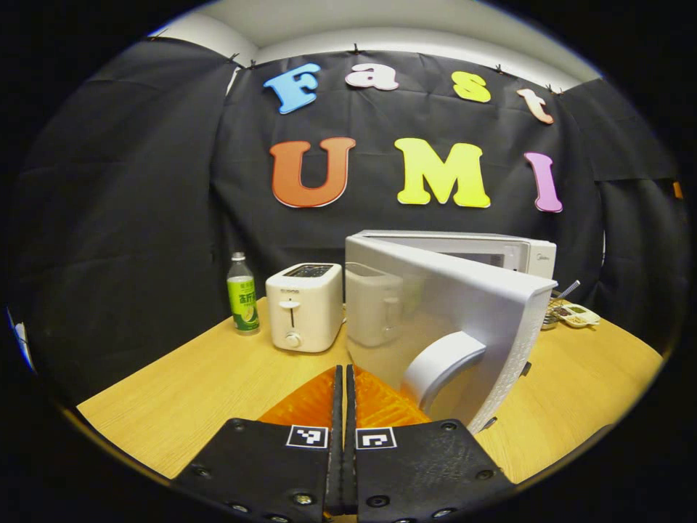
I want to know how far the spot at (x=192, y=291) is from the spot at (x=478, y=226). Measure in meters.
Approx. 1.01 meters.
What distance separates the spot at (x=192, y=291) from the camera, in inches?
Approx. 26 inches.
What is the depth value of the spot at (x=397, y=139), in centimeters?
Approx. 71 centimeters.
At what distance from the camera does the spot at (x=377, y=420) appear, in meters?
Approx. 0.08 meters.
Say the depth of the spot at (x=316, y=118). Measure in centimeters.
Approx. 71 centimeters.
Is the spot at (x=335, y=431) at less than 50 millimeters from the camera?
No.
